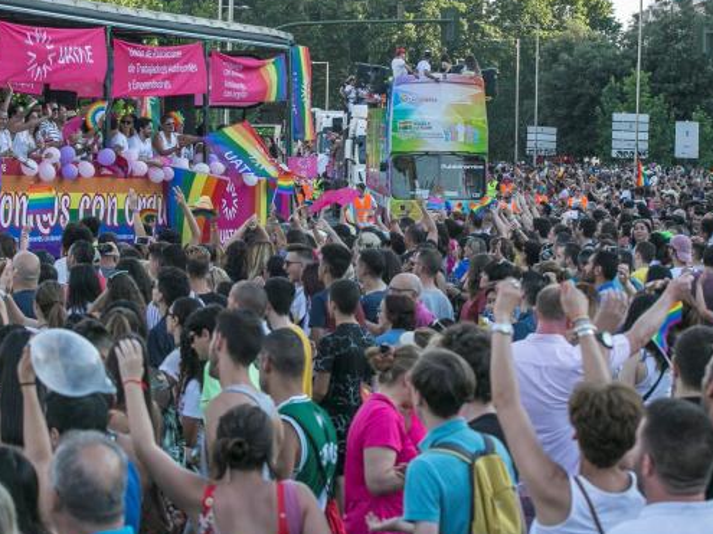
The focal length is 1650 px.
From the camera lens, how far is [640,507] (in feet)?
17.1

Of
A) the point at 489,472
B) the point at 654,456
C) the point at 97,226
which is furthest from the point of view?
the point at 97,226

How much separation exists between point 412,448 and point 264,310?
1898 millimetres

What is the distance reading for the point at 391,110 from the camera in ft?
98.1

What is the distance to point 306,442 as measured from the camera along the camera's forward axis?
252 inches

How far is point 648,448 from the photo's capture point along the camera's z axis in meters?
4.75

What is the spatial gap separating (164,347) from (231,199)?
11782 millimetres

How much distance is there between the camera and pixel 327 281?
10.9 meters

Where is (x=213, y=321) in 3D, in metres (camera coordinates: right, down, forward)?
(-0.66, 0.25, 7.64)

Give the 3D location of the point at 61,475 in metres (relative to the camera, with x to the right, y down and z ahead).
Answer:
(-0.83, 0.59, 4.70)

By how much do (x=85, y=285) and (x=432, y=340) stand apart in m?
3.32

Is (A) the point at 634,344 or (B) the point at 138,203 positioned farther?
(B) the point at 138,203

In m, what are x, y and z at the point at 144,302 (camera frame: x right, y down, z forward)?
(-1.26, 0.21, 9.90)

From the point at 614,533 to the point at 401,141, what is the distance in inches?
1004

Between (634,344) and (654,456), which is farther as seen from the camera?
(634,344)

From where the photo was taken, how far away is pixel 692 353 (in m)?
6.42

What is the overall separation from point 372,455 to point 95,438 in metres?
1.82

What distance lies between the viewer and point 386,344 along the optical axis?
8426mm

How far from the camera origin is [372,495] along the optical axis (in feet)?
21.0

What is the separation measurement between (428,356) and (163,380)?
2.27 meters

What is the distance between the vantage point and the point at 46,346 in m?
5.20

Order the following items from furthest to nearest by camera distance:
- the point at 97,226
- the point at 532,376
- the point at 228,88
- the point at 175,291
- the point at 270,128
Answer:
the point at 270,128 → the point at 228,88 → the point at 97,226 → the point at 175,291 → the point at 532,376

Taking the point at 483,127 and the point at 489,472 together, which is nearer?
the point at 489,472
